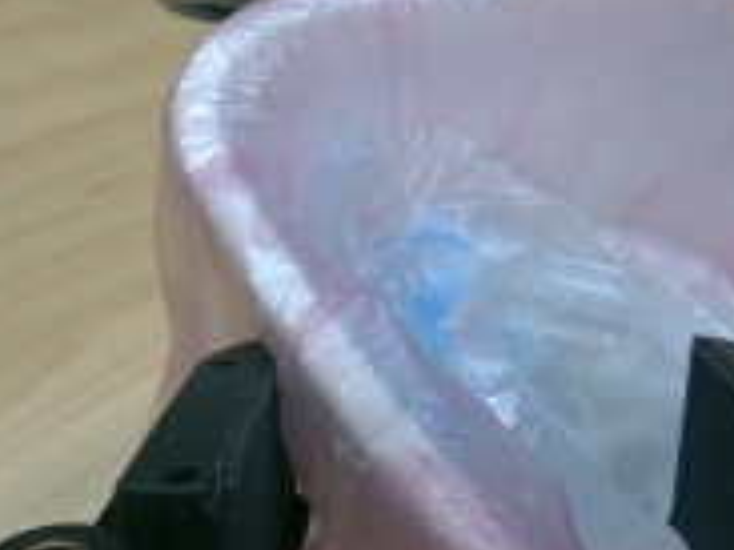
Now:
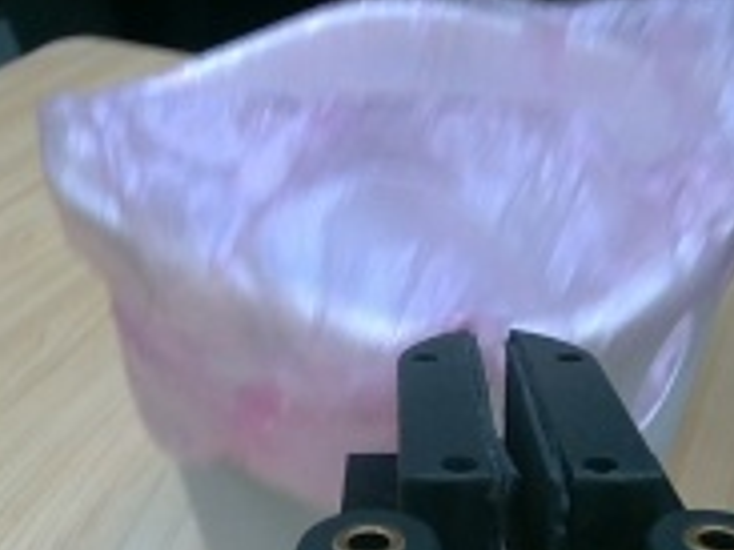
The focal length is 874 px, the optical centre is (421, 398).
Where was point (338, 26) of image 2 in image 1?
moved
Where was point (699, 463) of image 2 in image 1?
out of view
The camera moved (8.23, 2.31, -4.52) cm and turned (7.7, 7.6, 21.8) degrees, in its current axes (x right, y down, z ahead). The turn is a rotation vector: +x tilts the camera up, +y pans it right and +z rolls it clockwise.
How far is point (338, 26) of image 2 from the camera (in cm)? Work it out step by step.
Match in image 1: it moved, so can't triangulate
Depth ≈ 21.0 cm
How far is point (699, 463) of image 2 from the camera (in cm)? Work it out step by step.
Match in image 1: out of view, so can't triangulate
Depth ≈ 32.4 cm
